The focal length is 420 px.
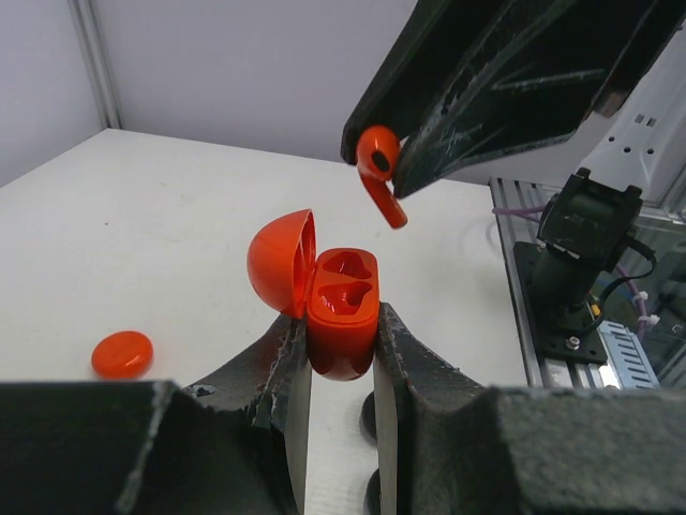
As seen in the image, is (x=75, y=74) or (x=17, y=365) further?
(x=75, y=74)

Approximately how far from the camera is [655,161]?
38.2 cm

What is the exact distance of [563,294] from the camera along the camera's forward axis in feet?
1.505

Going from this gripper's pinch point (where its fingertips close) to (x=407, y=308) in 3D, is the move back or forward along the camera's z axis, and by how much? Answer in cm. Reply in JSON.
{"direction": "forward", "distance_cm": 31.2}

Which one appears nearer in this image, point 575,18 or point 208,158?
point 575,18

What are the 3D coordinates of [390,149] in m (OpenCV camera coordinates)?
(0.013, -0.030, 0.113)

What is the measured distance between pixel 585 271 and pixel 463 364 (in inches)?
6.55

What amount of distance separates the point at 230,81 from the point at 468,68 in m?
0.715

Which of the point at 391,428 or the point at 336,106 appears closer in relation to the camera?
the point at 391,428

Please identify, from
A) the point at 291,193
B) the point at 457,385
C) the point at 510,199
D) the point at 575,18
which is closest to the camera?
the point at 457,385

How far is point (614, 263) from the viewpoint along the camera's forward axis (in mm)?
430

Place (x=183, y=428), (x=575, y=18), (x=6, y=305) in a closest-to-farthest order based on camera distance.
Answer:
(x=183, y=428)
(x=575, y=18)
(x=6, y=305)

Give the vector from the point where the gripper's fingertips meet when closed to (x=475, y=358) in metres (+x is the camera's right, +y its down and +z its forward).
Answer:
(0.130, 0.078, 0.264)

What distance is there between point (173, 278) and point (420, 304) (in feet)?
0.911

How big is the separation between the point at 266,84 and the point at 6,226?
1.439ft

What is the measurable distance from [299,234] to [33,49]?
29.15 inches

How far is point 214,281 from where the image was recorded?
0.469 metres

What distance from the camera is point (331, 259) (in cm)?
14.0

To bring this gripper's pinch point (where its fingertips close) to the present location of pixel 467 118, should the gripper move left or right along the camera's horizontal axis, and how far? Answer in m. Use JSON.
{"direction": "right", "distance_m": 0.033}

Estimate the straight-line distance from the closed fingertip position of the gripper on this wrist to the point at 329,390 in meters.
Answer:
0.242

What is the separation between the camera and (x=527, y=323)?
45.9cm

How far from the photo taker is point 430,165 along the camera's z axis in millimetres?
117

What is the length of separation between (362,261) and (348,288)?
15mm

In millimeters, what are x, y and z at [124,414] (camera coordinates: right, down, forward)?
(-17, 12, 33)

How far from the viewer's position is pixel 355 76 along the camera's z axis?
688mm

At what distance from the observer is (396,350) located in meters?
0.098

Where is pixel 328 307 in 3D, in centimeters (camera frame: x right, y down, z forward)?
(-0.4, 1.3, 12.1)
